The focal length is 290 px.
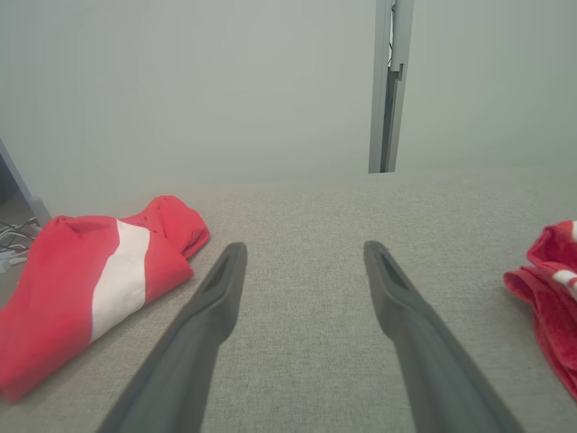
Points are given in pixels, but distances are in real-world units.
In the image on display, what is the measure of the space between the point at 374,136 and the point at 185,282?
1.938ft

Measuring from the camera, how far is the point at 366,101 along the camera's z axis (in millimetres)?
668

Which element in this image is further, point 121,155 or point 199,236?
point 121,155

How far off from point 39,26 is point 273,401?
873 mm

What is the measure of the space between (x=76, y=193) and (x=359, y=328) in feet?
3.056

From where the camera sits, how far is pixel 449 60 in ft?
2.022

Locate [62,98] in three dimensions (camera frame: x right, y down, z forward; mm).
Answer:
(-532, -278, 727)

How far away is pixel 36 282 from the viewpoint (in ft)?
0.983

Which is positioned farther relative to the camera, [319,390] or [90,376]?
[90,376]

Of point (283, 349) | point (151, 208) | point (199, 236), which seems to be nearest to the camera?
point (283, 349)

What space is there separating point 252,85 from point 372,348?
62.9cm

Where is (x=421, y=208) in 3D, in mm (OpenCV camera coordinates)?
(153, -9, 332)

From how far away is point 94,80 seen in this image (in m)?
0.698

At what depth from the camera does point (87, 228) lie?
36.4 centimetres

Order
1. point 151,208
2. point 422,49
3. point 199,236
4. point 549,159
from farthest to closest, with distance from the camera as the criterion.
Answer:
point 549,159 → point 422,49 → point 151,208 → point 199,236

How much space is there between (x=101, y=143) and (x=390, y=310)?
0.884 meters

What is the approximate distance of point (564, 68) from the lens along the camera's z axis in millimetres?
592

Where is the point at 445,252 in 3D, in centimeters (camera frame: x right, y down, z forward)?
(14.4, 3.3, 25.9)

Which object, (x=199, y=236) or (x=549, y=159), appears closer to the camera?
(x=199, y=236)

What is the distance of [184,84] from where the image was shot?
0.686 metres

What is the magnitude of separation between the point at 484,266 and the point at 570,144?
0.717 metres

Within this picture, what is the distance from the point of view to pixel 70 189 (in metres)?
0.856

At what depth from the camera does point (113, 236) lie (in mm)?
331
